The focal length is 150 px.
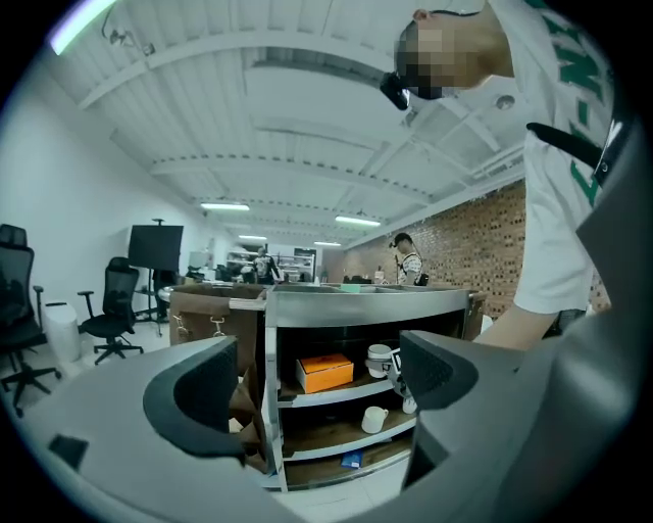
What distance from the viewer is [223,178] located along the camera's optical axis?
2721 mm

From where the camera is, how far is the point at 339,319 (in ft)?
1.161

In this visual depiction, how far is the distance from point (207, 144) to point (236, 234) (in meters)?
3.245

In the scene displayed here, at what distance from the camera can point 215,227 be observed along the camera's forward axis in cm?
452.4

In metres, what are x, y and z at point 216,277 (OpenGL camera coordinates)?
(-3.286, -0.505, -4.074)

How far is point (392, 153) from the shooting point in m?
2.068

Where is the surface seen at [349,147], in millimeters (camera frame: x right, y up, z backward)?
(365, 1746, -2053)

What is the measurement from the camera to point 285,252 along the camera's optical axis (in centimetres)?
485.7

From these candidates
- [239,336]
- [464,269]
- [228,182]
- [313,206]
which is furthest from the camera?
[313,206]

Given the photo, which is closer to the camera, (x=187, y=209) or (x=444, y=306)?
(x=444, y=306)

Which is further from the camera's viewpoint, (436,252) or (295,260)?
(295,260)

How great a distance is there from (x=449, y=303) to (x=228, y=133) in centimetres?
291.9

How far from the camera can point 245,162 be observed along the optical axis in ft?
7.312

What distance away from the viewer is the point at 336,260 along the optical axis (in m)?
5.333

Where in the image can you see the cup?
(381, 359)

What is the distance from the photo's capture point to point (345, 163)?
247.2 cm

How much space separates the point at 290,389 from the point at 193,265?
4.759 meters

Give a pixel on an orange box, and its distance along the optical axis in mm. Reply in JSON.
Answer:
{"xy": [324, 372], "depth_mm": 394}

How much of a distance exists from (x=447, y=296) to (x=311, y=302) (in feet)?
1.594
